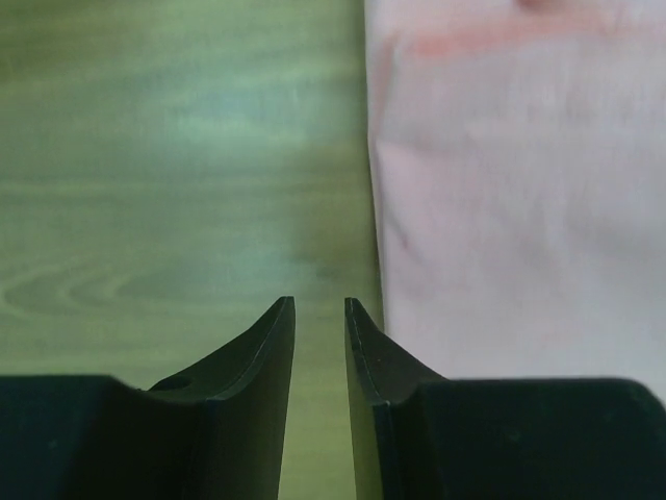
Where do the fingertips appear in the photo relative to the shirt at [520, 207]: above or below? Below.
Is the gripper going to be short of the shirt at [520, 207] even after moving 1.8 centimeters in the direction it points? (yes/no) Yes.
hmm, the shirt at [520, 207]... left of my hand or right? Right.
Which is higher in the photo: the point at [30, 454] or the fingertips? The fingertips.
